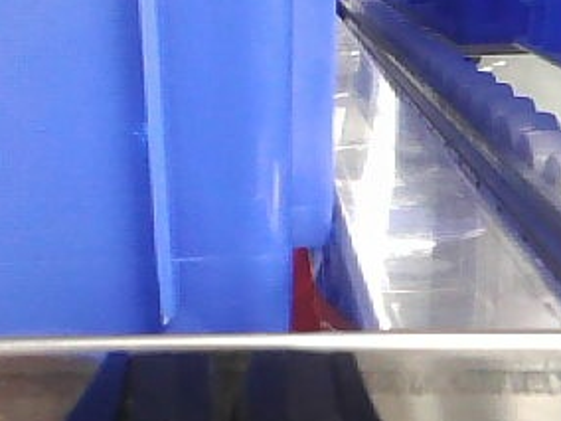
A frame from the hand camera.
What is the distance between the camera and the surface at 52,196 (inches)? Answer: Approx. 8.1 in
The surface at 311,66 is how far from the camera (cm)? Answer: Approx. 21.7 cm
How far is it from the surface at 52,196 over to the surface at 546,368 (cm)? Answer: Approx. 10.3 cm
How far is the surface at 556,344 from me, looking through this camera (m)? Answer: Approx. 0.167 m
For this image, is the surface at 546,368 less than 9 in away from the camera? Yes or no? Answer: Yes
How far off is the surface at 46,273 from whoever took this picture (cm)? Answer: Approx. 21.4 cm
